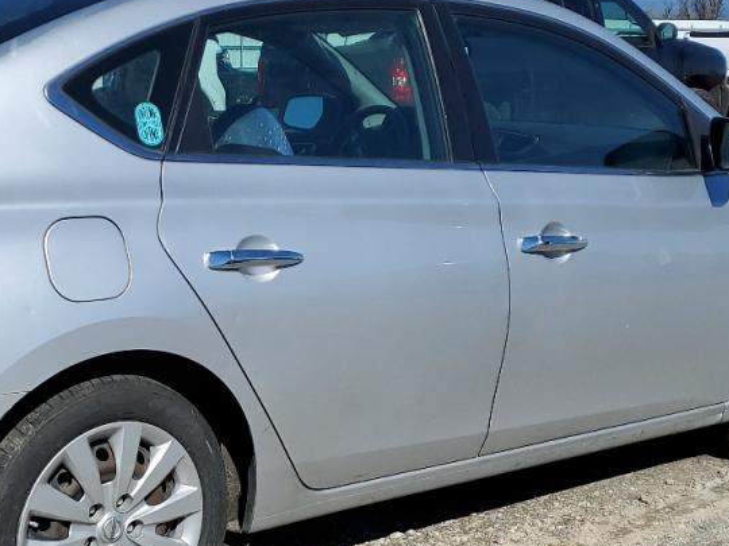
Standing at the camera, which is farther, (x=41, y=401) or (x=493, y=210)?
(x=493, y=210)

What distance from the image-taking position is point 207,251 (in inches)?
133

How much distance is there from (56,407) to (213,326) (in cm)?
43

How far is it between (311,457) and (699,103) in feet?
6.43

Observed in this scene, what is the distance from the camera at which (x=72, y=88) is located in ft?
10.9

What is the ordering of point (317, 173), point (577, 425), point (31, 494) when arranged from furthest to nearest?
point (577, 425), point (317, 173), point (31, 494)

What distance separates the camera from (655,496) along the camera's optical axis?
5.06m

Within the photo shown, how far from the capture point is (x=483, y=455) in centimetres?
420

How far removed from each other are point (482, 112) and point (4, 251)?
5.28 ft

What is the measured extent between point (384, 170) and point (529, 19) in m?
0.86

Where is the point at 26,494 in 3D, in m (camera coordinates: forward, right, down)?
(3.12, -0.72, 0.47)

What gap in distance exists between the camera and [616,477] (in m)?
5.24

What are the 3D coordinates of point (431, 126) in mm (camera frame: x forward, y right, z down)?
(4042, 173, -390)

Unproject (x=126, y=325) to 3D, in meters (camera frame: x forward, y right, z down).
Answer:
(3.19, -0.51, 0.11)

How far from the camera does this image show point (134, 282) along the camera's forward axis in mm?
3219

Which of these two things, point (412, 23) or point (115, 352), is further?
point (412, 23)

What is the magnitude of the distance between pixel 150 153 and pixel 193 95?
0.72 feet

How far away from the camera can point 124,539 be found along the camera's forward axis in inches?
131

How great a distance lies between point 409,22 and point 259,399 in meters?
1.20

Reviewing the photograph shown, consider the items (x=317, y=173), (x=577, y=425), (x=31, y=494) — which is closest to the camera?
(x=31, y=494)

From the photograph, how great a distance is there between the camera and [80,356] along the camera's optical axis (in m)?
3.12

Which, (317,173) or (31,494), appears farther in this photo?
(317,173)

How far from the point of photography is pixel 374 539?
176 inches
